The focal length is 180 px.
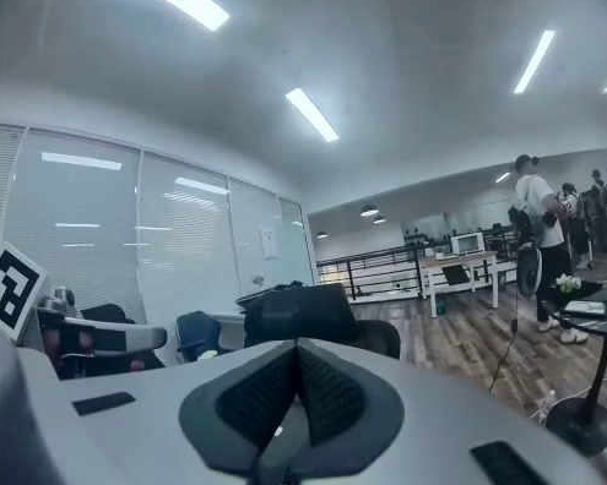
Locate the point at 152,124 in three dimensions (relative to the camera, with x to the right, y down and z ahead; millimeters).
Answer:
(-1606, -1283, 1456)

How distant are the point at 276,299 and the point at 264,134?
9.604 feet

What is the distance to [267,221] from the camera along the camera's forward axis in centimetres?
291.5

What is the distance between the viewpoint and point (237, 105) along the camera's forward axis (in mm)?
2152

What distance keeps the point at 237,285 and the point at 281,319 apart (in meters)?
1.727

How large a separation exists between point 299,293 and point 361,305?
10.819 ft

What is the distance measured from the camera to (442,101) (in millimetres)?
2397

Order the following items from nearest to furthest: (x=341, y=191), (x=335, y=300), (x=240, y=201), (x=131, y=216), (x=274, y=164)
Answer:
(x=335, y=300)
(x=131, y=216)
(x=240, y=201)
(x=274, y=164)
(x=341, y=191)

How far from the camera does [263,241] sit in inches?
106.47

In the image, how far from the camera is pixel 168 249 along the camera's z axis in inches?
58.18

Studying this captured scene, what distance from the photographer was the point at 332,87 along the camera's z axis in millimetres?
2241

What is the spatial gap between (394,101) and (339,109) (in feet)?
3.175

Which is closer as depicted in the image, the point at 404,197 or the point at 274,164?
the point at 274,164

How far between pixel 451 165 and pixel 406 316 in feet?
9.405

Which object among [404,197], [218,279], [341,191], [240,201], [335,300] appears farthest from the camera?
[404,197]

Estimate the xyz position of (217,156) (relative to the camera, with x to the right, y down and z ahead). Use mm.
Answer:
(-1144, -1165, 2229)

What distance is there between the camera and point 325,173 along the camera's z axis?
13.010ft

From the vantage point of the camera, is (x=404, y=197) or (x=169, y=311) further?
(x=404, y=197)

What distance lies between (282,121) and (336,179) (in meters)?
1.716

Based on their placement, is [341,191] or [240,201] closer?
[240,201]

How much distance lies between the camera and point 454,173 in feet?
9.205

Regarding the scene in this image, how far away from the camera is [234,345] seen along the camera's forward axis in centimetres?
153.9

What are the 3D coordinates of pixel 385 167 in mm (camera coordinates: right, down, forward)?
(1646, -1516, 3414)
